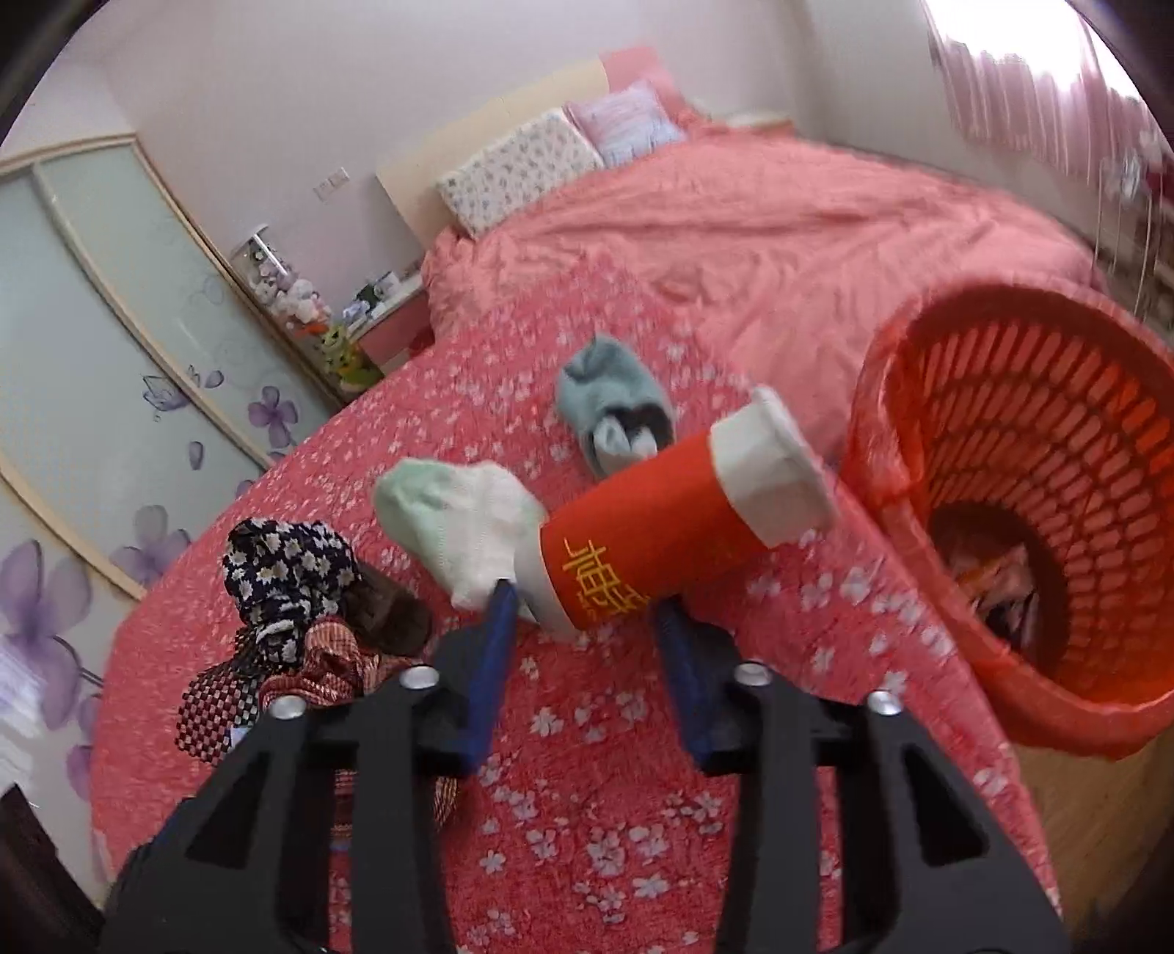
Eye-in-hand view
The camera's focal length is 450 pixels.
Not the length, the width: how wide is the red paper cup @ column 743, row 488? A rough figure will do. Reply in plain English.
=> About 4 cm.
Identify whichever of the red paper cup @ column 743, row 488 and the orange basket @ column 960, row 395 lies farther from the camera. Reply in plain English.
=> The orange basket is farther.
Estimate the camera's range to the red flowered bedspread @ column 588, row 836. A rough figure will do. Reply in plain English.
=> About 11 cm.
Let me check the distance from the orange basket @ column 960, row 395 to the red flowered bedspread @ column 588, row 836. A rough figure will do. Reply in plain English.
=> Close to 33 cm.
